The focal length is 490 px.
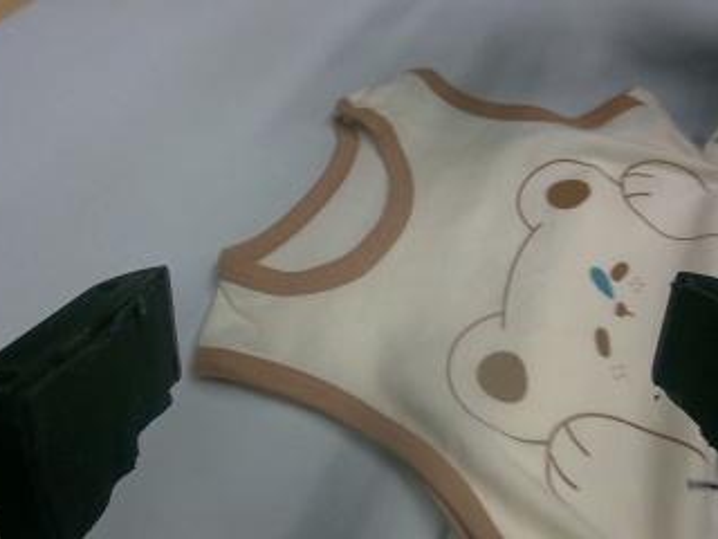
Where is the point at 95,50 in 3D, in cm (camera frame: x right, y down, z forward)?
(-15.9, -13.2, 29.5)

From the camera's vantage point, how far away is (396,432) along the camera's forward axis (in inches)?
7.59

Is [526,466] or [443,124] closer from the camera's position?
[526,466]

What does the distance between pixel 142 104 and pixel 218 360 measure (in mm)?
164

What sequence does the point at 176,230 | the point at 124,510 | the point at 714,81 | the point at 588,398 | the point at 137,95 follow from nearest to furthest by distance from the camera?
the point at 124,510
the point at 588,398
the point at 176,230
the point at 137,95
the point at 714,81

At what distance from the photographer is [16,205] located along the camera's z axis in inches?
9.35

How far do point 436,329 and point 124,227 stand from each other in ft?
0.51

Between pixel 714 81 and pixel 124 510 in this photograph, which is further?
pixel 714 81

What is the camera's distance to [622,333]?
22.2 centimetres

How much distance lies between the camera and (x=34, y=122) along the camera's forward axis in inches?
10.40

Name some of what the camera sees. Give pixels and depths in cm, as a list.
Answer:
- shoulder strap (265,263): 22.8 cm

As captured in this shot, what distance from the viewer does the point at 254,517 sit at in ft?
0.58

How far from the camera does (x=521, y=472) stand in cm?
18.8

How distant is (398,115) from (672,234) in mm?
163

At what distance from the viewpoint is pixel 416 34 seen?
12.72 inches

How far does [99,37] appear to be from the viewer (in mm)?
302

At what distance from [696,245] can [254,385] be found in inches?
9.22

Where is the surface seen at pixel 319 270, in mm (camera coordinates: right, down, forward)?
(-18, 1, 228)
